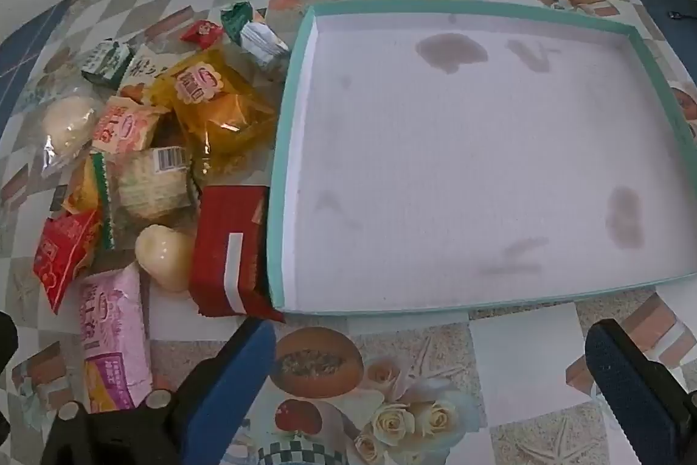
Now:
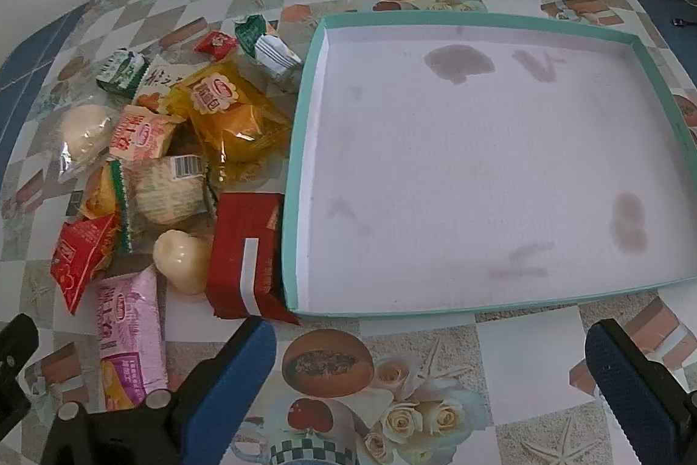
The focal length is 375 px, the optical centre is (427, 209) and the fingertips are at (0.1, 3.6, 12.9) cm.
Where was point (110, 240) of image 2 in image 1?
[92, 236]
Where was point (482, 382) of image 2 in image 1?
[476, 382]
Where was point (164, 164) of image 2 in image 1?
[147, 156]
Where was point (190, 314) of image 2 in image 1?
[175, 313]
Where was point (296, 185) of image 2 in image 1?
[282, 177]
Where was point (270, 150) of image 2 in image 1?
[255, 141]
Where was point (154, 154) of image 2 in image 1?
[137, 147]
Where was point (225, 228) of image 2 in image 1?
[208, 222]
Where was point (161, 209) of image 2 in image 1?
[144, 203]
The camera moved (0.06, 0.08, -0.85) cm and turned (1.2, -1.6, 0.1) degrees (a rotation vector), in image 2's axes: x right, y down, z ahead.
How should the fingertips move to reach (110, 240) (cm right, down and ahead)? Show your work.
In image 1: (92, 236)
Lens distortion: too large to triangulate
Estimated depth ~ 18.5 cm
Right of the camera ~ -21.4 cm
Down from the camera ~ 2.1 cm
Offset = (right, down, depth) - fingertips = (-21.4, 2.1, 18.5) - (0.1, 3.6, 12.9) = (-21.5, -1.5, 5.6) cm
Between the fingers? no
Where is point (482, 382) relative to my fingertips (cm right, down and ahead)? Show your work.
In image 1: (476, 382)
Lens distortion: significant, but it mostly cancels in the depth
Without the rotation = (476, 382) rotated by (-1.2, 1.6, -0.1) degrees = (488, 392)
Parallax in y = 392 - 382 = 10 px
Pixels from centre = 392 - 209 = 183 px
Depth = (focal length * move down - pixels from centre * move ahead) / parallax = (375 * 0.08 - 183 * (-0.85)) / 10 = (30 - (-155.55)) / 10 = 185.55 / 10 = 18.6 cm
Right of the camera ~ 3.0 cm
Down from the camera ~ 9.4 cm
Offset = (right, down, depth) - fingertips = (3.0, 9.4, 18.6) - (0.1, 3.6, 12.9) = (2.9, 5.8, 5.7) cm
Between the fingers? no
